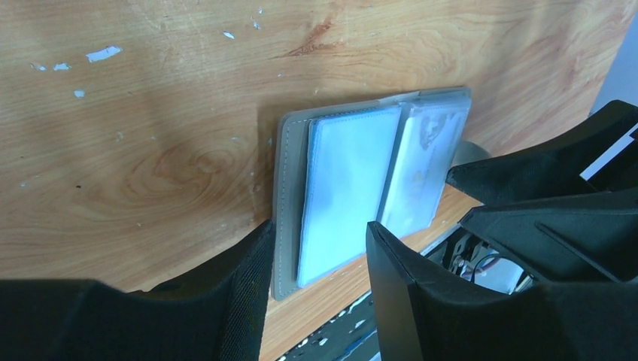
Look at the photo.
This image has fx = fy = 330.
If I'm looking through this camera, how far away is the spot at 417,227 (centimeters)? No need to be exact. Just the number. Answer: 23
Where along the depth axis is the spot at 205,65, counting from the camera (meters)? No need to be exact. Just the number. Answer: 0.11
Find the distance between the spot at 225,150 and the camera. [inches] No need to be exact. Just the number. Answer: 5
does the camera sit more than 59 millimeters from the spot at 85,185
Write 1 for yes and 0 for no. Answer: 1
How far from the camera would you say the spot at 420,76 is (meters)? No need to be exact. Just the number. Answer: 0.19
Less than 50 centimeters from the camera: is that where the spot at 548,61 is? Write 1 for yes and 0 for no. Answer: 1
